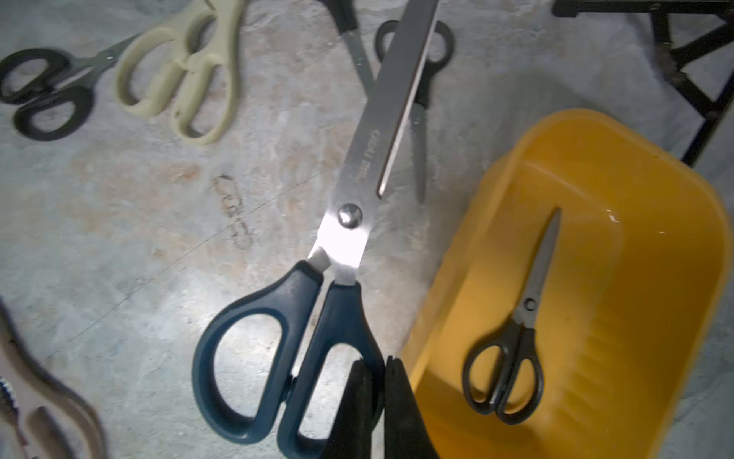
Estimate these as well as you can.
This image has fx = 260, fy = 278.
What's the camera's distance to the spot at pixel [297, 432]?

87 millimeters.

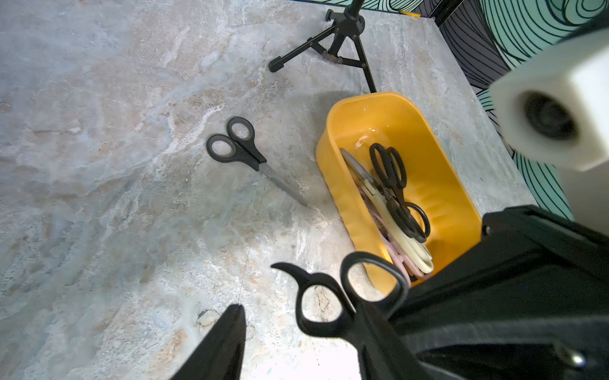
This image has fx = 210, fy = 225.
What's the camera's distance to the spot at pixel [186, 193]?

231 millimeters.

